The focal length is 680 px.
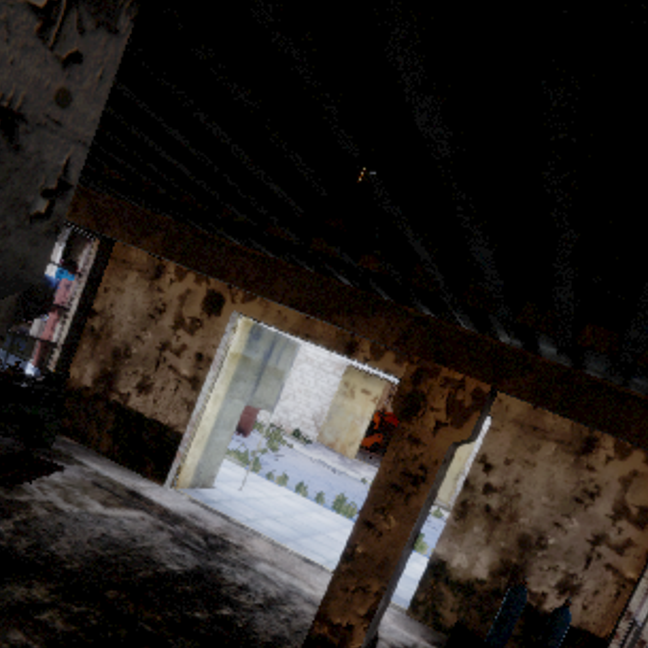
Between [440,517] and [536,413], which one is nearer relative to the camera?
[536,413]

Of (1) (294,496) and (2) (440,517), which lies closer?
(1) (294,496)

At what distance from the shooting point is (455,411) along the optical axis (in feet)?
20.8

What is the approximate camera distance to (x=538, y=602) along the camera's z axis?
10773 millimetres

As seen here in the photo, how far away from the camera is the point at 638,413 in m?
5.85

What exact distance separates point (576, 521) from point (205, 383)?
756cm

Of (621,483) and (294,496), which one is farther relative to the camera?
(294,496)

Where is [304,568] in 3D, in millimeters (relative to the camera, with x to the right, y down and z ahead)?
(-343, 4553, 11901)

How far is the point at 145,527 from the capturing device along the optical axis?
1070 centimetres

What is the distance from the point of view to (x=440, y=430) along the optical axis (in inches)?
250

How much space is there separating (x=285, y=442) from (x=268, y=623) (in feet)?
66.6

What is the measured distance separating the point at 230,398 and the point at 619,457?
791 centimetres

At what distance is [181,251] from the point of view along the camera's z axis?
787 cm

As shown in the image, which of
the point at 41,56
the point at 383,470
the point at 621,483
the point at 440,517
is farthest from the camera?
the point at 440,517

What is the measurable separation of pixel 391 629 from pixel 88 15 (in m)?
10.8

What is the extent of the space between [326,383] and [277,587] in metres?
22.7

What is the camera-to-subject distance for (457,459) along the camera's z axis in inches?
1122

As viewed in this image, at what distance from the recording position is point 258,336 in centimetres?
1495

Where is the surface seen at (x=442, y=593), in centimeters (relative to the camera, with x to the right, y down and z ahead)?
(213, 482, 1132)

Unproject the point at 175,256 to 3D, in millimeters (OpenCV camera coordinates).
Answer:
(-1645, -659, 7920)

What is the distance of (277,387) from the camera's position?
16.3 meters

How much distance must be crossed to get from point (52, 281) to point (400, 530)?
25331 millimetres

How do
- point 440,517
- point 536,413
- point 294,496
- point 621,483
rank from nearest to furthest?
1. point 621,483
2. point 536,413
3. point 294,496
4. point 440,517
